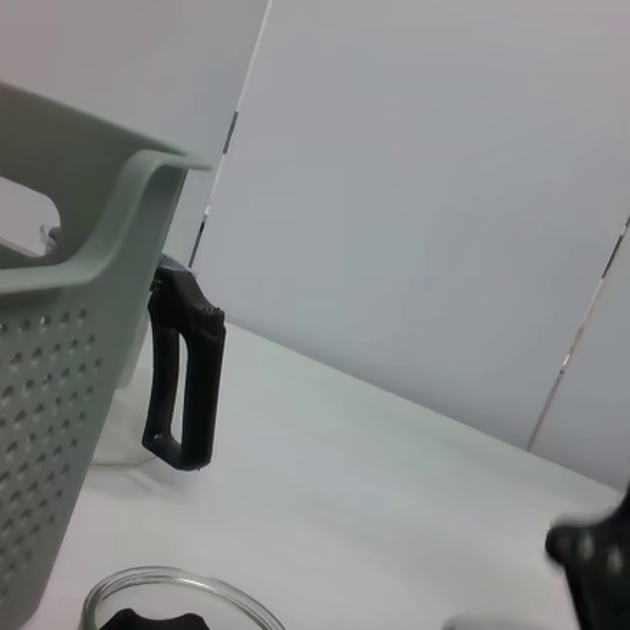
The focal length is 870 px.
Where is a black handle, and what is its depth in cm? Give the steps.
Location: (183, 312)
Opposite edges: (180, 469), (189, 271)
Size in the image = √((189 − 180)² + (469 − 271)²) = 198 px
Real size ≈ 11.0 cm
Distance = focal length × real size / size in the image = 870 × 11.0 / 198 = 48.3 cm
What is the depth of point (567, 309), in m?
0.842
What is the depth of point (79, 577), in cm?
38.8
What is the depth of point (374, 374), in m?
0.905
